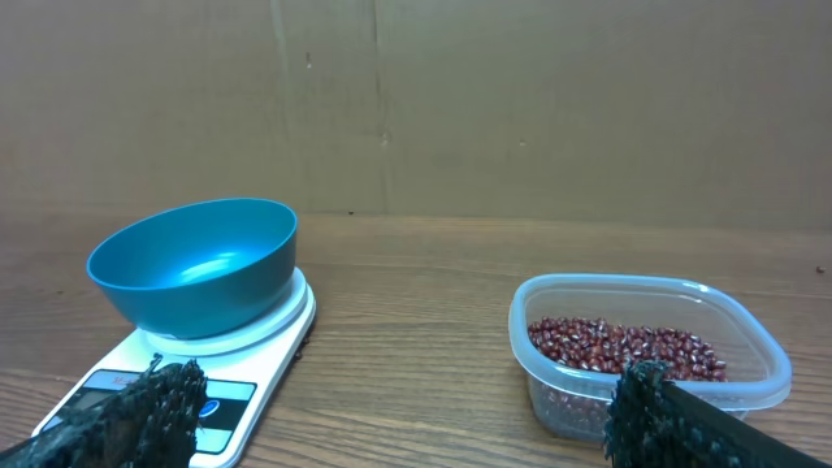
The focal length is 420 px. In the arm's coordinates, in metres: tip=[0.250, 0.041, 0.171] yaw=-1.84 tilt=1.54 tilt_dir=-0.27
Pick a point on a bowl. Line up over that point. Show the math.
Bowl: at (191, 268)
Going straight down, the gripper lands: below the image
Error right in the image ≈ -0.231 m
Error up in the image ≈ 0.294 m
Image right, in the arm's axes = (cos(yaw), sin(yaw)) = (cos(-1.84), sin(-1.84)) = (-0.266, -0.964)
Image up, in the arm's axes = (-sin(yaw), cos(yaw)) = (0.964, -0.266)
Move = error right × image right + error up × image up = -0.231 × (-0.266, -0.964) + 0.294 × (0.964, -0.266) = (0.345, 0.144) m
Goal = tip + move = (0.250, 0.041) + (0.345, 0.144) = (0.595, 0.185) m
Distance to move = √(0.345² + 0.144²) = 0.374 m
Lined up before the move (within 0.02 m)? 0.374 ≥ 0.02, so no
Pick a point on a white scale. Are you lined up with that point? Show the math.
White scale: at (247, 356)
Going straight down, the gripper lands: below the image
Error right in the image ≈ -0.142 m
Error up in the image ≈ 0.191 m
Image right, in the arm's axes = (cos(yaw), sin(yaw)) = (cos(-1.84), sin(-1.84)) = (-0.266, -0.964)
Image up, in the arm's axes = (-sin(yaw), cos(yaw)) = (0.964, -0.266)
Move = error right × image right + error up × image up = -0.142 × (-0.266, -0.964) + 0.191 × (0.964, -0.266) = (0.222, 0.086) m
Goal = tip + move = (0.250, 0.041) + (0.222, 0.086) = (0.472, 0.127) m
Distance to move = √(0.222² + 0.086²) = 0.238 m
Lined up (within 0.02 m)? 0.238 ≥ 0.02, so no
